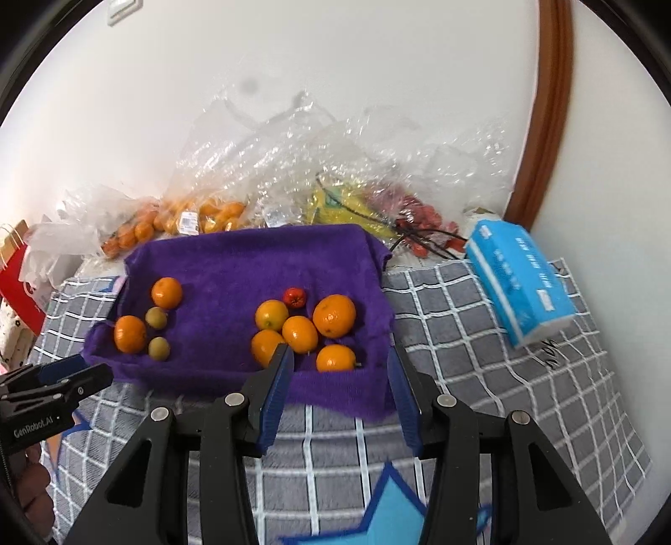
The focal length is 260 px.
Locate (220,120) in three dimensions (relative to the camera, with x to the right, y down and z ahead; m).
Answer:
(-0.167, -0.230, 0.277)

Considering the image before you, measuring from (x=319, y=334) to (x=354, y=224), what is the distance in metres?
0.155

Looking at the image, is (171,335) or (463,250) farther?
(463,250)

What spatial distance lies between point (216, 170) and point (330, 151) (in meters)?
0.185

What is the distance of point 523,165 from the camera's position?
400 millimetres

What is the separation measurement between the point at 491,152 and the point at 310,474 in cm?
46.1

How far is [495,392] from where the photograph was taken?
195 mm

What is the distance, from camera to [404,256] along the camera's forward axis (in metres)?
0.341

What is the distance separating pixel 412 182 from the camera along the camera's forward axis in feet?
1.126

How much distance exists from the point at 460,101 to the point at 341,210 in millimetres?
302

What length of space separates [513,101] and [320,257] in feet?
1.558

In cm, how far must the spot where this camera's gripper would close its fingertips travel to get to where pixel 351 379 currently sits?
7.3

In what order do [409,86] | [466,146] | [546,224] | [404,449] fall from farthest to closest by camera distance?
[546,224] > [466,146] > [409,86] > [404,449]

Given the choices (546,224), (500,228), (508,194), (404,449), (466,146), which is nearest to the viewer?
(404,449)

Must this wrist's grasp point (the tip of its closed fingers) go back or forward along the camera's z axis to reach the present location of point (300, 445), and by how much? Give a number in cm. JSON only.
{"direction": "forward", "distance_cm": 4.8}

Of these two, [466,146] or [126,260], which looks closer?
[126,260]

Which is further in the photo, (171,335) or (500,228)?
(500,228)

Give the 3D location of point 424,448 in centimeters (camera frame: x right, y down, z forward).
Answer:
(2.5, 4.8, 6.3)

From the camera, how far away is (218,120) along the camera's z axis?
0.912 ft

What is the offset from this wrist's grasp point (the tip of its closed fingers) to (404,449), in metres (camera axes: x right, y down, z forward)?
(0.049, 0.090, 0.038)

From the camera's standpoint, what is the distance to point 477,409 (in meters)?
0.181

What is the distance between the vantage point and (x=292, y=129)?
33.3cm

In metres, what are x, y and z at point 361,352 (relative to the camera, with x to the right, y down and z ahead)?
(0.019, 0.061, 0.231)

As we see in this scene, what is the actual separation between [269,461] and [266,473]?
12mm

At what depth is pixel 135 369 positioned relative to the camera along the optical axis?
18.2 centimetres

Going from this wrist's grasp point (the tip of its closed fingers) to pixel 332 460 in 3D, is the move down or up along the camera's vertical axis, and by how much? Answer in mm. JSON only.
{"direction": "down", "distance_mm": 99}

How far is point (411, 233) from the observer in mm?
339
